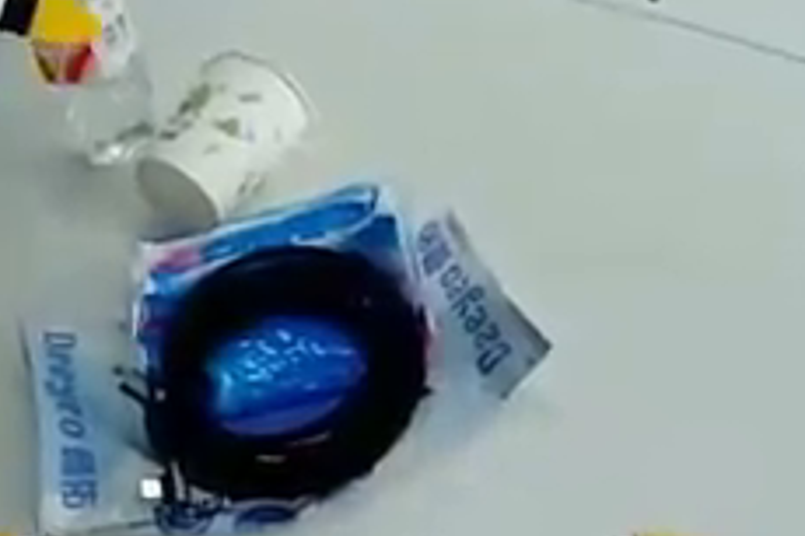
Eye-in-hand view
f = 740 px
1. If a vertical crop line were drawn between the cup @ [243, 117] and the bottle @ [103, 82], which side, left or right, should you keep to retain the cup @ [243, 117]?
right
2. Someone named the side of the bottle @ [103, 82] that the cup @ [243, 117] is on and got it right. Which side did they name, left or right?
right
